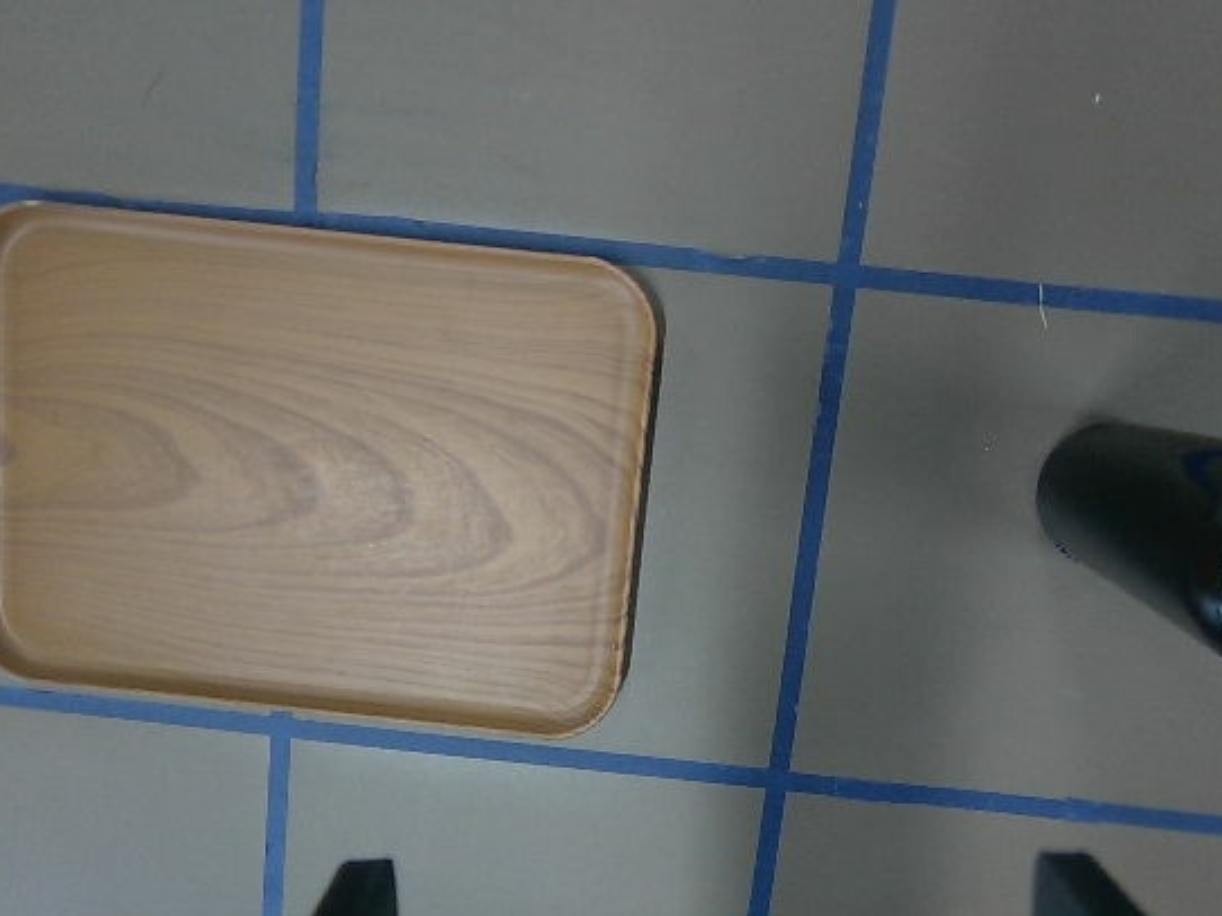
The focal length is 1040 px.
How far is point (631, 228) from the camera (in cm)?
46.3
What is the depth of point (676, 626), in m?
0.49
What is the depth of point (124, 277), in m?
0.47
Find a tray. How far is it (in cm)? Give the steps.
Pixel: (293, 469)
Opposite edges: (273, 704), (322, 232)
Span in the image = sqrt((322 - 273)**2 + (704 - 232)**2) = 475 px
True span ~ 22.5 cm
Distance = focal length * true span / span in the image = 1040 * 22.5 / 475 = 49.3 cm
